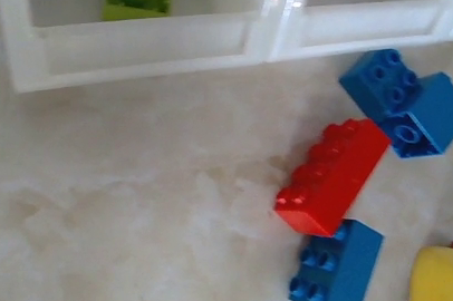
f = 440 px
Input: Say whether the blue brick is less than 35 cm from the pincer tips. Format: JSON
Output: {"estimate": true}
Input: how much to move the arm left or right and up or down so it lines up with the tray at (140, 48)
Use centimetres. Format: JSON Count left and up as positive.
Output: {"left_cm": 2.2, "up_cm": 1.1}
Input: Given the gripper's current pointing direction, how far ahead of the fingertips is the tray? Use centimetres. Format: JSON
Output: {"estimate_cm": 11.3}
